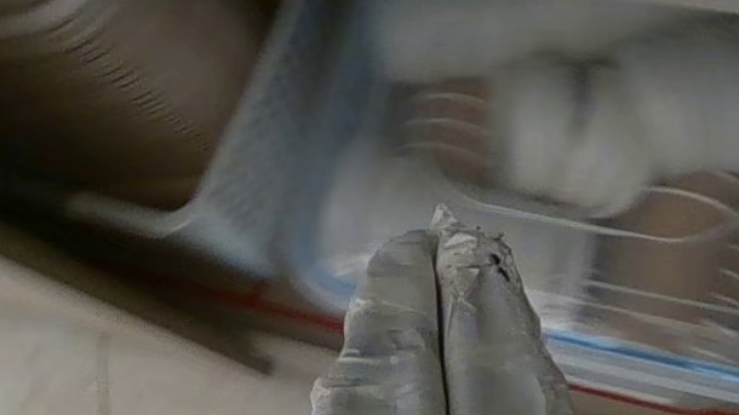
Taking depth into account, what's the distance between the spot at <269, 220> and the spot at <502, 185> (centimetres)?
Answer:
It's about 21 centimetres.
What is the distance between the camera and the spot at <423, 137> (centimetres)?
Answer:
The camera is 47 centimetres from the spot at <423, 137>.
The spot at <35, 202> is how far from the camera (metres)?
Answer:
0.53 metres or so.
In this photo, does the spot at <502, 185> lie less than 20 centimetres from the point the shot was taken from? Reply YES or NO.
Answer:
NO
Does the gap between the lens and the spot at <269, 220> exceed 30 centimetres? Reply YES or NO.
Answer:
YES
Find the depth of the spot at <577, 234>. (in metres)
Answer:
0.44 metres, roughly.
